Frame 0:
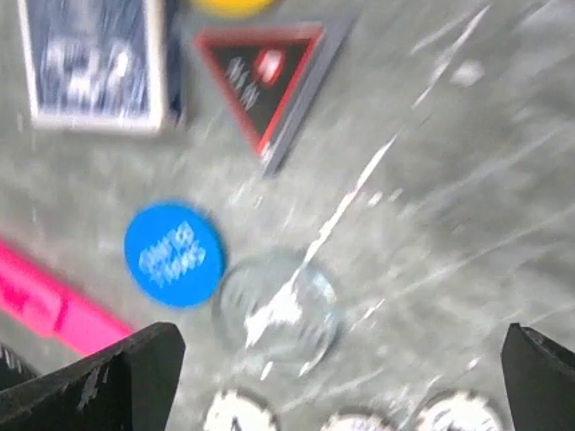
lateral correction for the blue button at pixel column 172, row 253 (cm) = 8 to the left
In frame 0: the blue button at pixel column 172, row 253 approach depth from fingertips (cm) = 9
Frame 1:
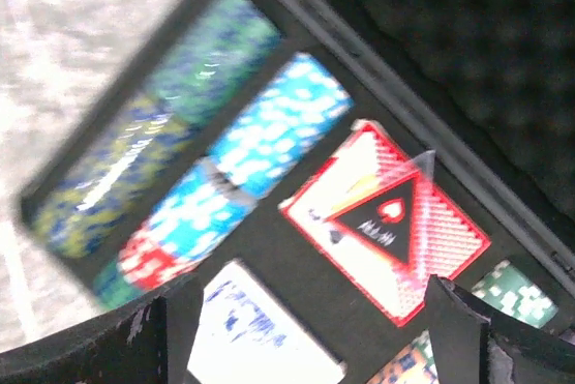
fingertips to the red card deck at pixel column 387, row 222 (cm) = 9
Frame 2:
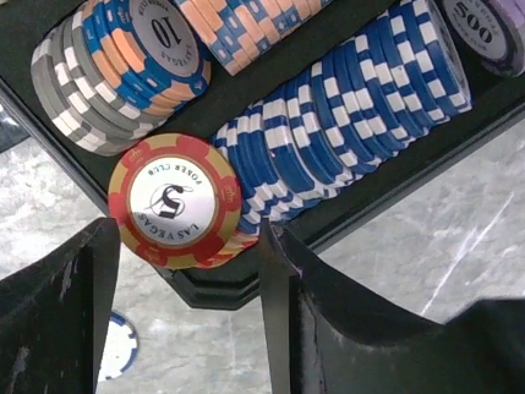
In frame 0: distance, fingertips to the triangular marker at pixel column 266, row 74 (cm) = 13
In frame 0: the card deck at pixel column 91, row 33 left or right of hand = left
